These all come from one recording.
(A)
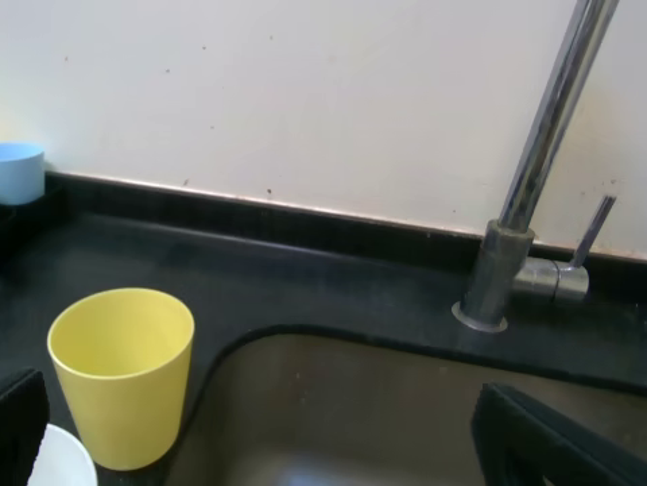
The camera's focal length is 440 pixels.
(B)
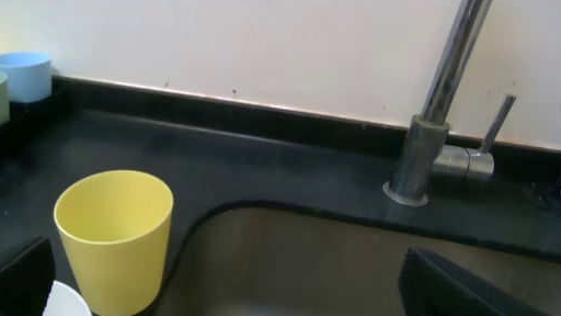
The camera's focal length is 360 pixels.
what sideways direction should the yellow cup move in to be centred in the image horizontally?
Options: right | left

right

